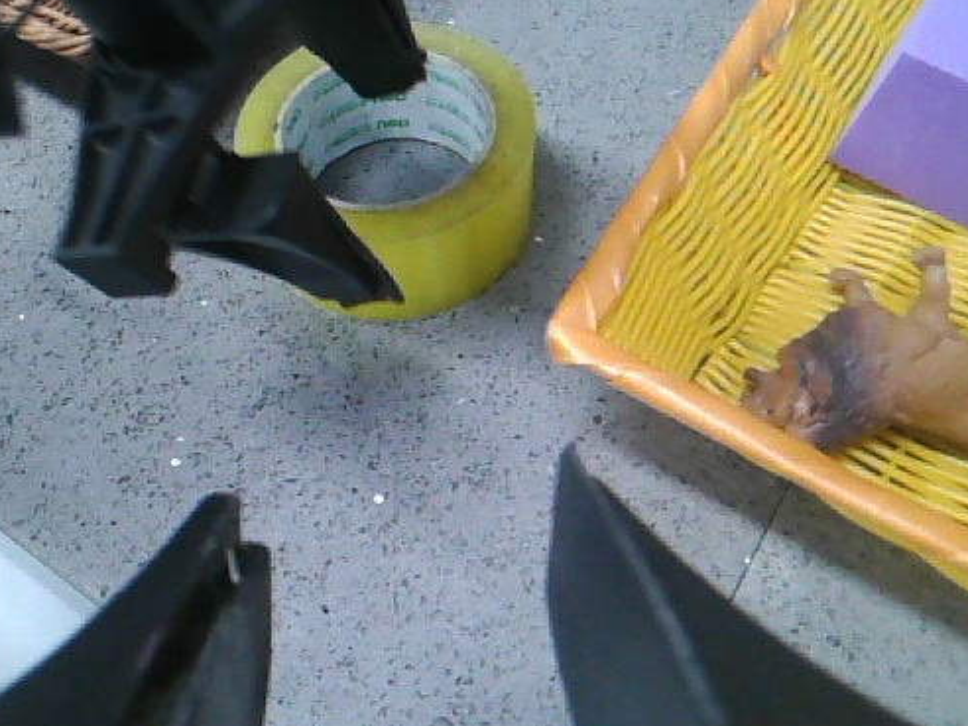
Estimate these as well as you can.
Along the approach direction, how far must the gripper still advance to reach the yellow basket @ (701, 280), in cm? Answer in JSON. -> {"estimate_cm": 20.2}
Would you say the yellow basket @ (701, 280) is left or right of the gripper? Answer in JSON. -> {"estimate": "right"}
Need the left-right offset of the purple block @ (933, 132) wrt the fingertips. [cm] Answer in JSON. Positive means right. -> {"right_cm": 18.1}
